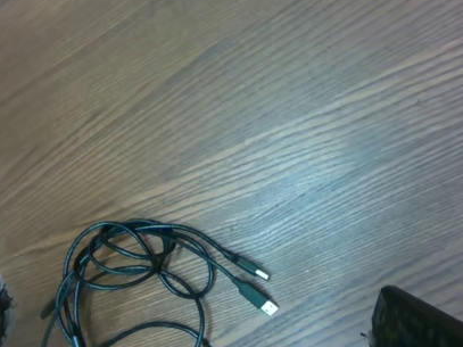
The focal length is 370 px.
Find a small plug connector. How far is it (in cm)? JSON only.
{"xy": [250, 292], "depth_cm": 35.2}
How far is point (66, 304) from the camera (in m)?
0.417
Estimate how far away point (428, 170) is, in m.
0.327
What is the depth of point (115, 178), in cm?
43.1
